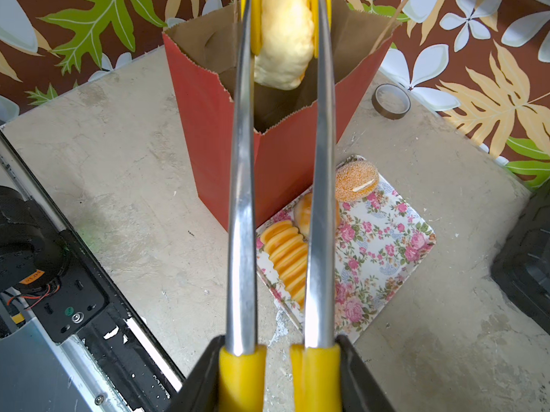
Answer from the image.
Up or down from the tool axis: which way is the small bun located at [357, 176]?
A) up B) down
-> B
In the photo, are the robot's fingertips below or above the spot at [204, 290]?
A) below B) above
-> A
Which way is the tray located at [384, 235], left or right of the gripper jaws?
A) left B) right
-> B
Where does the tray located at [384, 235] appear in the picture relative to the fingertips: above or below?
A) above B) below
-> A
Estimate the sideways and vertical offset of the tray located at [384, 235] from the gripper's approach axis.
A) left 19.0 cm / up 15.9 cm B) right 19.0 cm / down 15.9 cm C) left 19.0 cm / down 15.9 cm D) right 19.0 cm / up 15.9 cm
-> B
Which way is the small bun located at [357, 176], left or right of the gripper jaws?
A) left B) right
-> B
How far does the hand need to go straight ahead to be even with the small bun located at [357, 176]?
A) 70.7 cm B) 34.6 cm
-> B
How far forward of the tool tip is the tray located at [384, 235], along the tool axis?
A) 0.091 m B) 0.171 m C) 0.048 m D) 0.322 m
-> D
